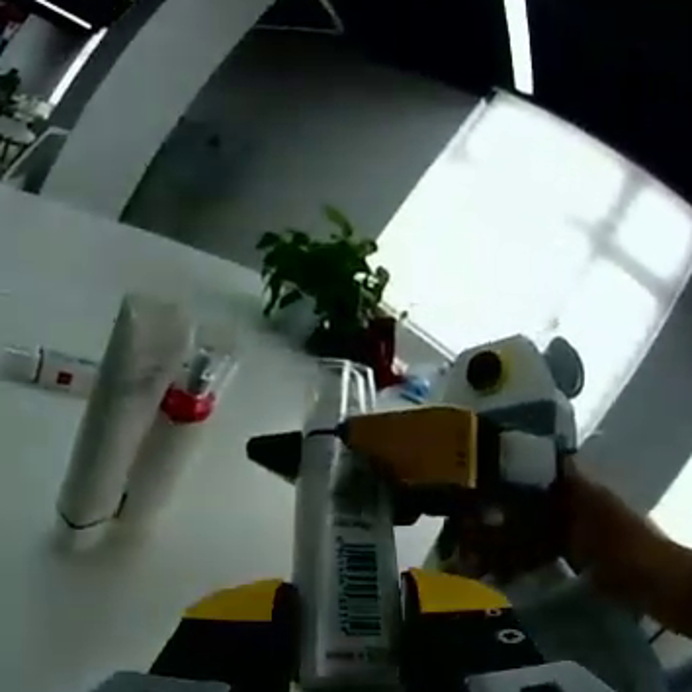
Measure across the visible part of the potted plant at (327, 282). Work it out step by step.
Physical size ≈ 32.9 cm
Edge pixels: (263, 275), (383, 289)
Apparent size = sqrt((383 - 263)^2 + (289 - 275)^2) = 121 px
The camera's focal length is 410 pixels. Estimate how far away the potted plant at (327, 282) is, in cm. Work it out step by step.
Depth = focal length * physical size / apparent size = 410 * 32.9 / 121 = 111.5 cm
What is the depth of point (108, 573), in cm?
22.8
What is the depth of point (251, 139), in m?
2.833
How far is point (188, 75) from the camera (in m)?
2.161
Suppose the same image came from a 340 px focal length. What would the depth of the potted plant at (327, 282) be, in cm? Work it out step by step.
Depth = focal length * physical size / apparent size = 340 * 32.9 / 121 = 92.4 cm
